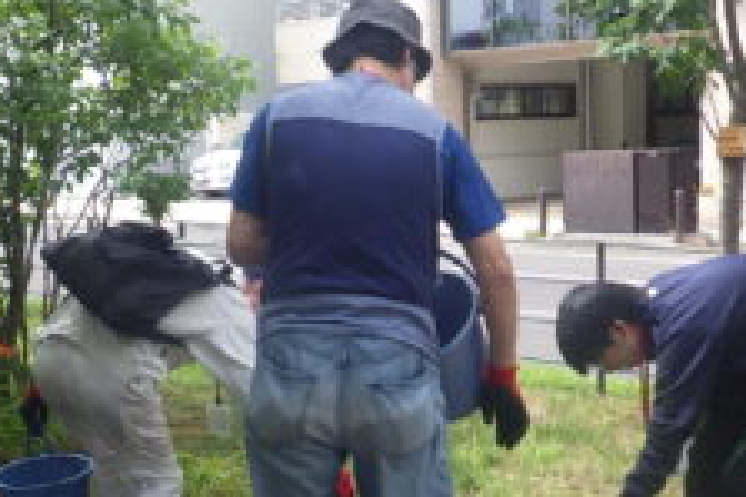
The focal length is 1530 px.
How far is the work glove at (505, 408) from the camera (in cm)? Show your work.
Opposite edges: (490, 366), (512, 448)
Real size: about 19.8 cm
Apparent size = sqrt((512 - 490)^2 + (448 - 366)^2) = 85 px
Depth = focal length * real size / apparent size = 1530 * 19.8 / 85 = 356.4 cm
